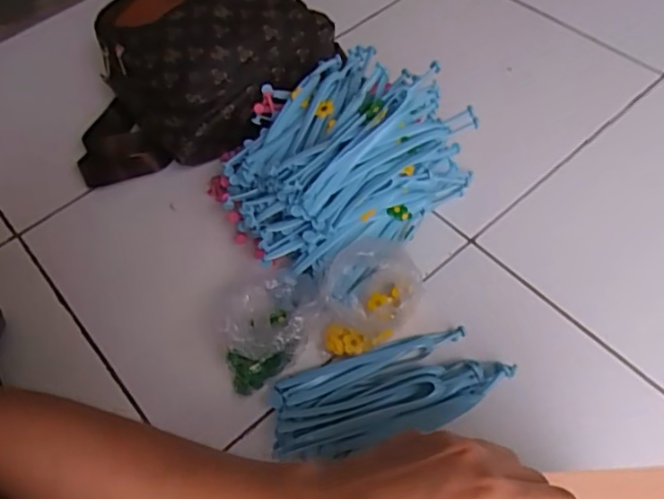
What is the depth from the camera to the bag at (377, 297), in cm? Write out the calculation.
Edge pixels: (367, 239), (367, 350)
Real size parallel to the image plane ~ 11.7 cm
Size in pixels = 350 - 239 = 111 px
Focal length ~ 590 px
Distance from the camera = focal length * real size / size in pixels = 590 * 11.7 / 111 = 62.2 cm
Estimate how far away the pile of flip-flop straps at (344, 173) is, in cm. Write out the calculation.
Edge pixels: (228, 215), (472, 109)
Real size parallel to the image plane ~ 30.6 cm
Size in pixels = sqrt((472 - 228)**2 + (215 - 109)**2) = 266 px
Distance from the camera = focal length * real size / size in pixels = 590 * 30.6 / 266 = 67.9 cm
